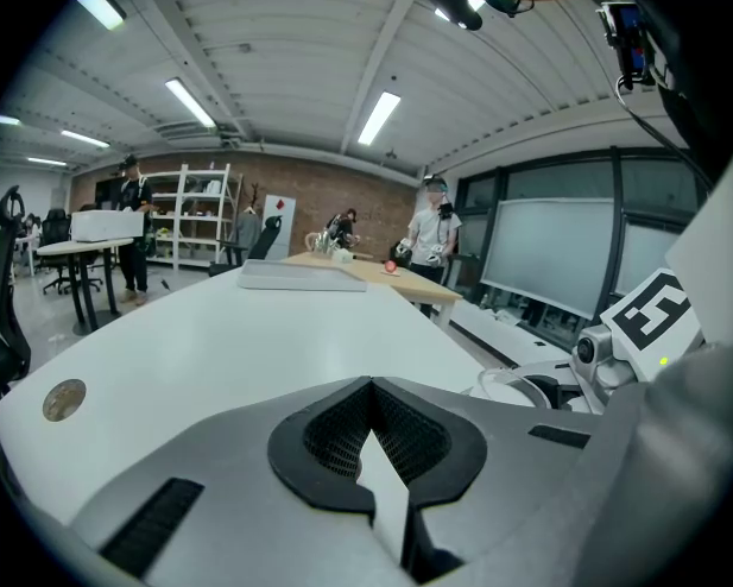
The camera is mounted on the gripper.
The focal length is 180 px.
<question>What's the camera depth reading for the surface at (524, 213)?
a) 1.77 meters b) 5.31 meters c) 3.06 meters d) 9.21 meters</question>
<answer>a</answer>
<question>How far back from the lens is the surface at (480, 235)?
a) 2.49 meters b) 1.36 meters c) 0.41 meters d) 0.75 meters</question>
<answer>a</answer>
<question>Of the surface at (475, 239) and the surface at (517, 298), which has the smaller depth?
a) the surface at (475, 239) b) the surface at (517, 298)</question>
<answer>b</answer>
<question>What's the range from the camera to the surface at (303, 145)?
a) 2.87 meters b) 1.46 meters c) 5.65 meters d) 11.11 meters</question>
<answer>a</answer>
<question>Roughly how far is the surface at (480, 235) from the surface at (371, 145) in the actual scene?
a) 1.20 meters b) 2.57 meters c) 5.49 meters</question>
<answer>b</answer>
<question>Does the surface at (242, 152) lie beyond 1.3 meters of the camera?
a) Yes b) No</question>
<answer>a</answer>
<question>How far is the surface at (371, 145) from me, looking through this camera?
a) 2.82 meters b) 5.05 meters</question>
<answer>a</answer>
